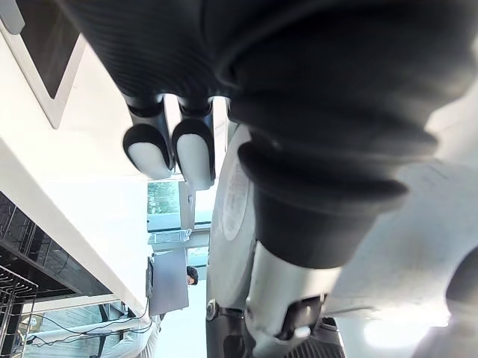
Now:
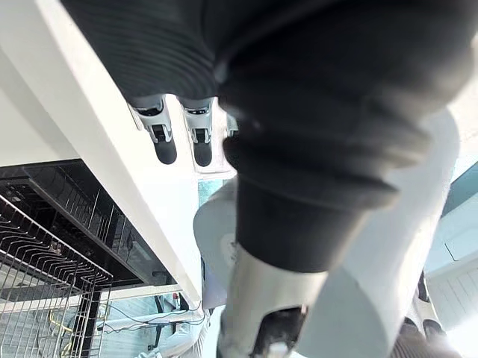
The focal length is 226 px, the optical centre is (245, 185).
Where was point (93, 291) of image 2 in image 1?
[13, 303]
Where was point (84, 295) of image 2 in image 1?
[1, 309]
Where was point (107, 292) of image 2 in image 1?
[31, 304]
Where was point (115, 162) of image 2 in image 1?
[19, 164]
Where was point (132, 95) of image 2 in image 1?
on the gripper
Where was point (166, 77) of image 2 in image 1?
on the gripper
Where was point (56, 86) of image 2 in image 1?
out of view
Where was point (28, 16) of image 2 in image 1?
out of view
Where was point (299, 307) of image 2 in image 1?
on the gripper
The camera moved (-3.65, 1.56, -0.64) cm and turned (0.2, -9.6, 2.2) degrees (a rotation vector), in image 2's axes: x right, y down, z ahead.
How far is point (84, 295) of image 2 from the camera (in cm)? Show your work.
Match in image 1: (1, 309)
Lens distortion: too large to triangulate
Depth by eye ≈ 70.5 cm
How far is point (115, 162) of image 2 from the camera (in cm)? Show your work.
Match in image 1: (19, 164)
Lens distortion: small
Corrected for the turn = (19, 164) rotated by (-0.2, 9.6, -2.2) degrees = (84, 174)
Disparity in x = 84 − 115 = -31 px
Pixels from centre = 84 − 245 = -161 px
Depth = (focal length × move right − pixels from centre × move ahead) ÷ disparity = (226 × (-3.65) − (-161) × (-0.64)) ÷ (-31) = (-824.9 − 103.04) ÷ (-31) = -927.94 ÷ (-31) = 29.9 cm
